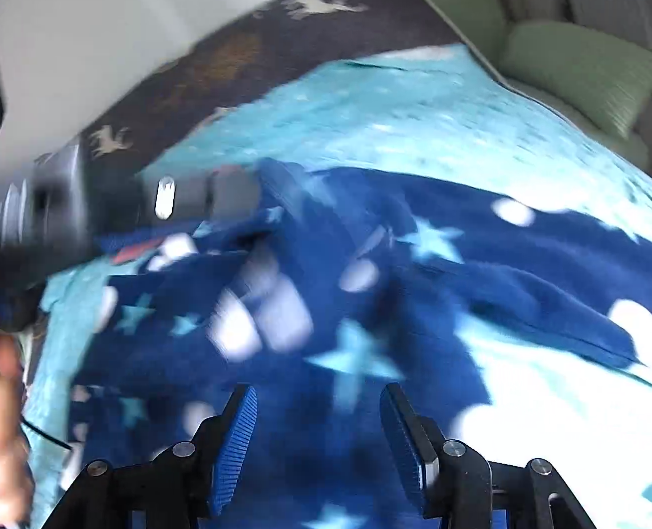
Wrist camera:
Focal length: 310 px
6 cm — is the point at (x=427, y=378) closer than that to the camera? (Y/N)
N

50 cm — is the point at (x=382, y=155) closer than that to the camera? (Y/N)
Y

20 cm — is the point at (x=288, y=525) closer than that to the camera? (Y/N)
Y

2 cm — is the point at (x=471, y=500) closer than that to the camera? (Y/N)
N

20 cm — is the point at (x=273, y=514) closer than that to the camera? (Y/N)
Y

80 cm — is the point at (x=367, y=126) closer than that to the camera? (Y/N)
Y

